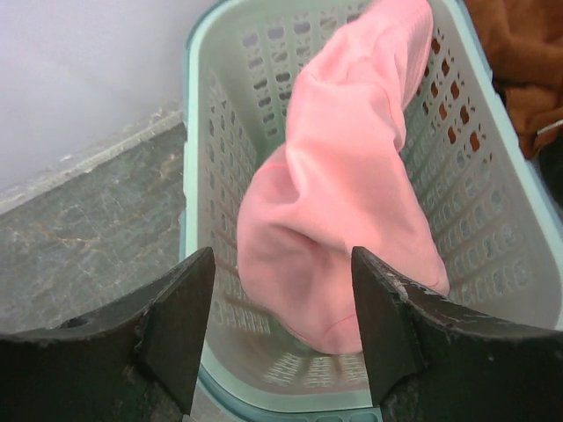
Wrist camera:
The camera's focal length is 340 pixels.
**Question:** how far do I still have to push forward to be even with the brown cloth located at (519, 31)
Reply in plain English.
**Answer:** 29.5 cm forward.

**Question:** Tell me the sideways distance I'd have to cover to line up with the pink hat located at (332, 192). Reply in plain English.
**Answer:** It comes to 2.4 cm to the right.

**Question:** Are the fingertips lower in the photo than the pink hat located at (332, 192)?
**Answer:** Yes.

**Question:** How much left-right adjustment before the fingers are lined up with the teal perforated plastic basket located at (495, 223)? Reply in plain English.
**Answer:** From here, 13.1 cm to the right.

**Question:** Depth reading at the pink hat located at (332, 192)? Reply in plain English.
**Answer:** It's 15.9 cm away.

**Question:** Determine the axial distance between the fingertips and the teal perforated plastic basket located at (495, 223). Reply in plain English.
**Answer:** Estimated 4.6 cm.

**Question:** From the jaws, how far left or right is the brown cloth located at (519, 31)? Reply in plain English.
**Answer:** 25.2 cm to the right.

